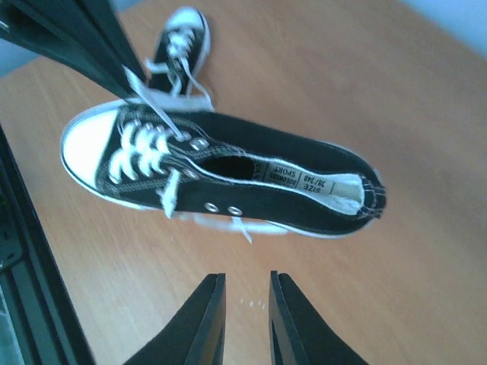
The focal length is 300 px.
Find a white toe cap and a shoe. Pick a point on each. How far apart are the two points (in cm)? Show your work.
White toe cap: pixel (186, 15), depth ≈ 51.1 cm
Shoe: pixel (183, 49), depth ≈ 46.6 cm
Gap in the image plane ≈ 7.9 cm
Depth gap = 51.1 - 46.6 = 4.5 cm
Distance = sqrt(gap in the image plane^2 + depth gap^2) = sqrt(7.9^2 + 4.5^2) = 9.1 cm
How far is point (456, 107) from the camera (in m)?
0.435
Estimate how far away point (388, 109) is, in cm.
44.6
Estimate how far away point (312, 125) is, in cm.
45.0
